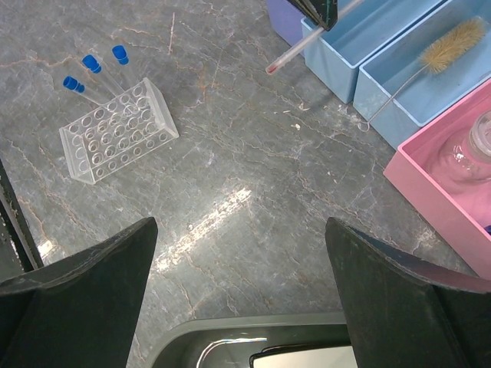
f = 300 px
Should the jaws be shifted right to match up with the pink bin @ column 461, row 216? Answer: Yes
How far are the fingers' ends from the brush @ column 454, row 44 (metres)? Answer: Roughly 0.275 metres.
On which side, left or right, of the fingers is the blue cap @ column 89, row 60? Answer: Should be left.
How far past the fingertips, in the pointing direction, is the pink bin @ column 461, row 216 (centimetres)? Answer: 4.1 centimetres ahead.
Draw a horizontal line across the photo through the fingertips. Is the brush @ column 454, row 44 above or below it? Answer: In the photo, the brush @ column 454, row 44 is above the fingertips.
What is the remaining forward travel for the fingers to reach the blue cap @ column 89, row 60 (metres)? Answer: It's 0.225 metres.
